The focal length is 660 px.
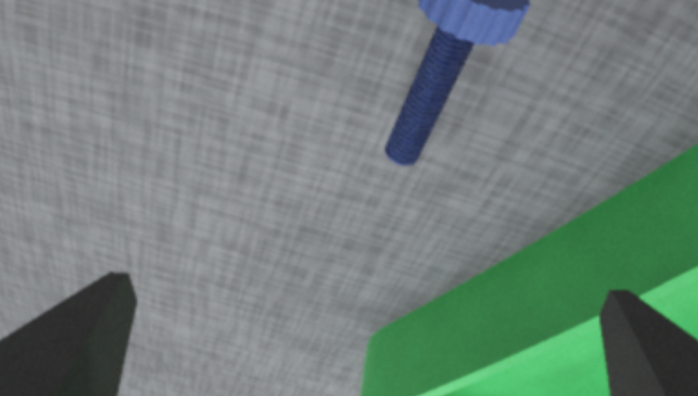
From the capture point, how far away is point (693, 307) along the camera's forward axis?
27.0 cm

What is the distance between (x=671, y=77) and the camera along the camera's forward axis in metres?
0.190

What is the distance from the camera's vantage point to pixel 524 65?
19.7 cm

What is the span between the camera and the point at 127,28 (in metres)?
0.207

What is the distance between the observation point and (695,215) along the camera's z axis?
193 mm

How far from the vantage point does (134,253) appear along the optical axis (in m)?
0.302
